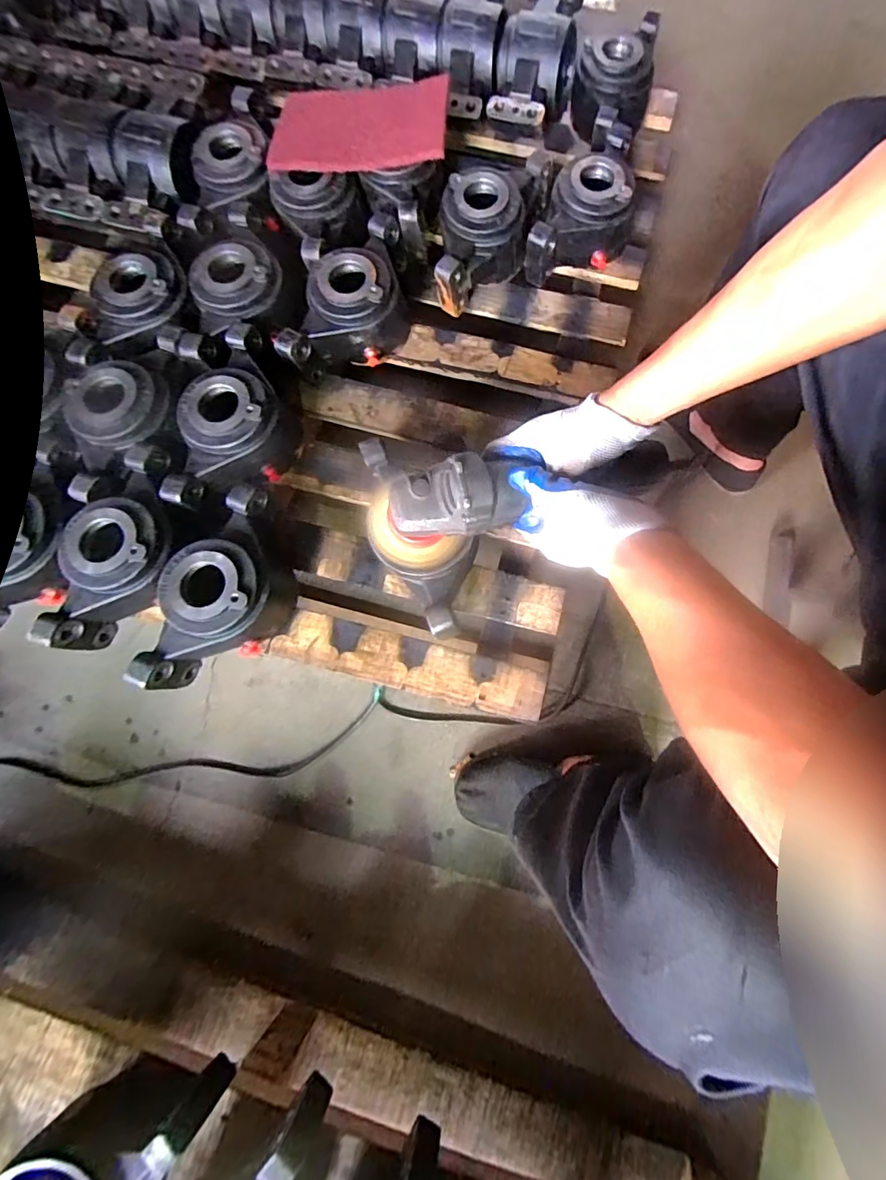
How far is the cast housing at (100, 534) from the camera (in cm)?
55.5
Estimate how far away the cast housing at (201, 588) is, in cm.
54.8
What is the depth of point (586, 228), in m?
0.632
